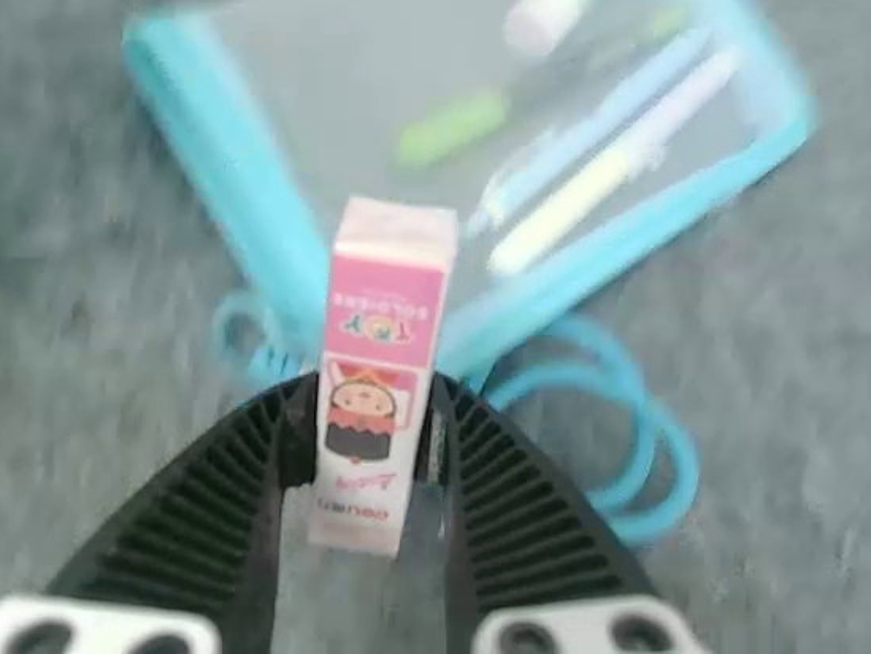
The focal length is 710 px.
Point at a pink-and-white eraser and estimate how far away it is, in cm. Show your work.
Location: (386, 305)
Endpoints: (321, 366), (429, 384)
Apparent span = sqrt((429 - 321)^2 + (384 - 366)^2) = 109 px
True span: about 1.7 cm
Depth = focal length * true span / apparent span = 710 * 1.7 / 109 = 11.1 cm
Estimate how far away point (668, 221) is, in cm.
24.6
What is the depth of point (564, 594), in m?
0.082
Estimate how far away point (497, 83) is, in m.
0.245
